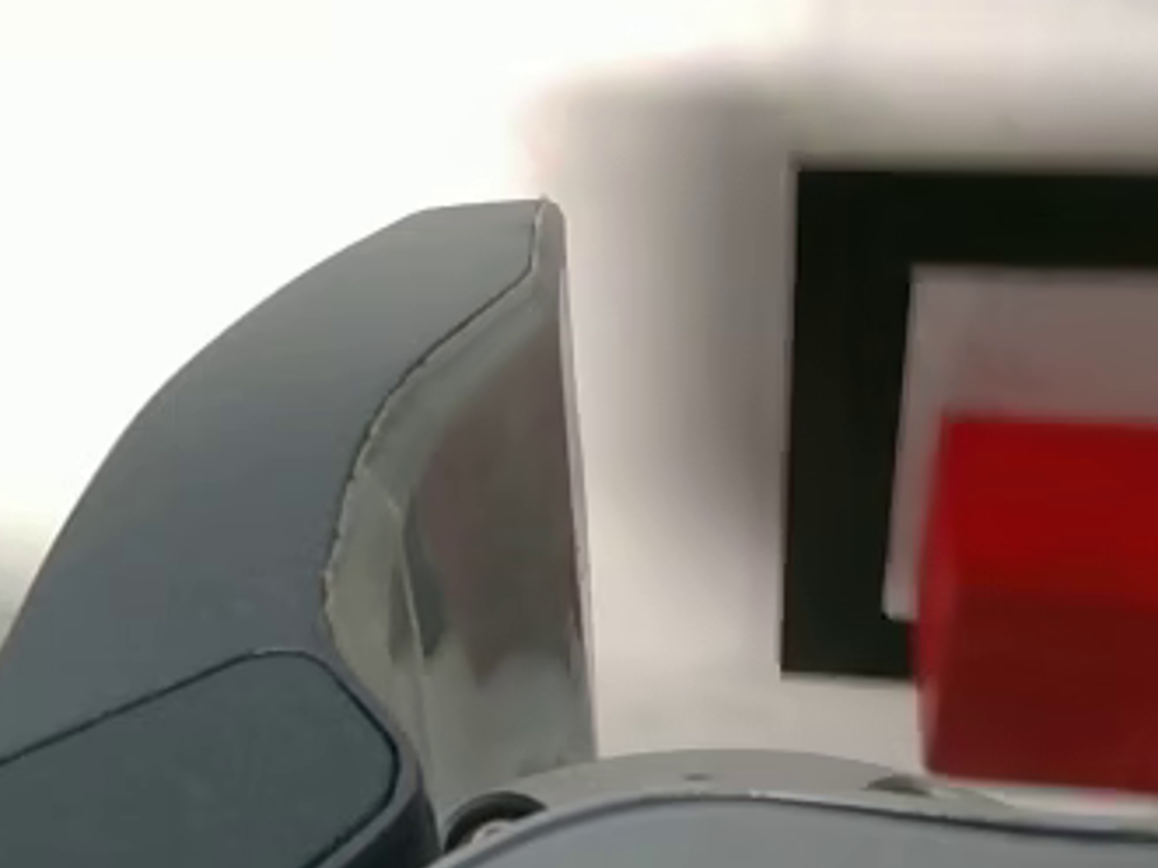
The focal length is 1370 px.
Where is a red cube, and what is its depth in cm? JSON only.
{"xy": [1089, 603], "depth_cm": 18.2}
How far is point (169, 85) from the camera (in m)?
0.204
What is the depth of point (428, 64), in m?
0.195
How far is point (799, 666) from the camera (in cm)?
25.1
